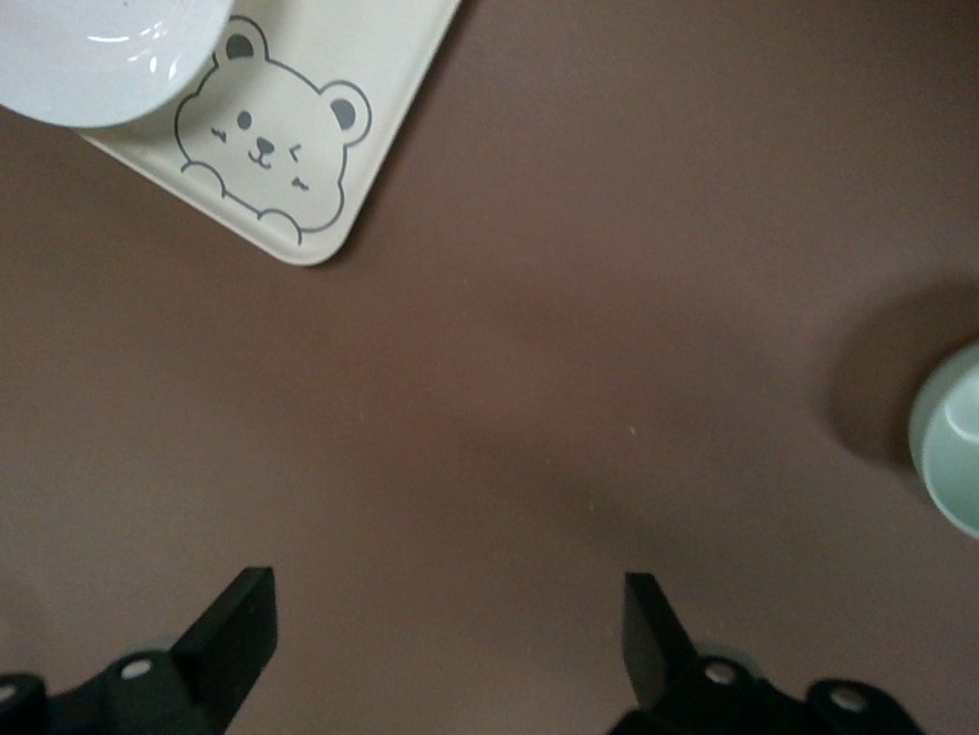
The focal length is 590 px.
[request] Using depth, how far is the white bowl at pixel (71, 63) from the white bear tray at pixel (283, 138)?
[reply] 14.1cm.
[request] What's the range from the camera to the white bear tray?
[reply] 35.2cm.
